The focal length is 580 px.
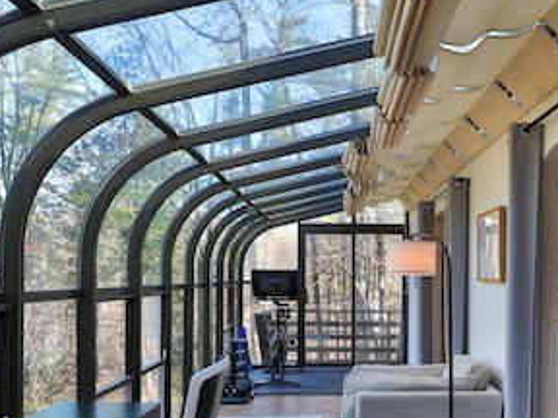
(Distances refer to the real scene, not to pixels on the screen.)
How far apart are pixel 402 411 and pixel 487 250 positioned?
5.06 ft

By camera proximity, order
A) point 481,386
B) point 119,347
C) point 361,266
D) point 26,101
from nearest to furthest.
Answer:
point 26,101 → point 481,386 → point 119,347 → point 361,266

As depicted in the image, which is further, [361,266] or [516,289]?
[361,266]

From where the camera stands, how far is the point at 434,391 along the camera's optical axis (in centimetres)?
375

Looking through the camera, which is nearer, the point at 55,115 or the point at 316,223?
the point at 55,115

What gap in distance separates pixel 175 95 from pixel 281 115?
3.33 feet

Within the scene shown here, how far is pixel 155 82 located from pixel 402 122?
1340 mm

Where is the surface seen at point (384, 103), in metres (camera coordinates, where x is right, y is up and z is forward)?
(0.55, 0.52, 2.99)

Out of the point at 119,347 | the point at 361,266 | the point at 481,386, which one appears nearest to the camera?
the point at 481,386

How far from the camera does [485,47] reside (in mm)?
2627

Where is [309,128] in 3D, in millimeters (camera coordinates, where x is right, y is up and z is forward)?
(276, 646, 4991)

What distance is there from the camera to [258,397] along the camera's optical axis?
287 inches

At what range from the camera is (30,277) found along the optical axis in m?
3.50

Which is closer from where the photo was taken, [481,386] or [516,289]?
[516,289]

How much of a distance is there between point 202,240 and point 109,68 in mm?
4786

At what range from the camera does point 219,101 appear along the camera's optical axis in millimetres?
4014

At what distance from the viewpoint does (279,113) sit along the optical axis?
14.0ft

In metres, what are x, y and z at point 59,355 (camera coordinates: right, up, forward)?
(-1.33, -0.93, 3.81)

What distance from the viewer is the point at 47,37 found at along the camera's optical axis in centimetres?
257

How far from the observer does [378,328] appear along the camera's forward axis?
9.32 m

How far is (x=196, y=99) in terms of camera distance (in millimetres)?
3910

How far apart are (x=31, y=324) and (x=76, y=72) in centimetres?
142

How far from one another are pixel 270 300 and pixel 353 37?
6824 millimetres
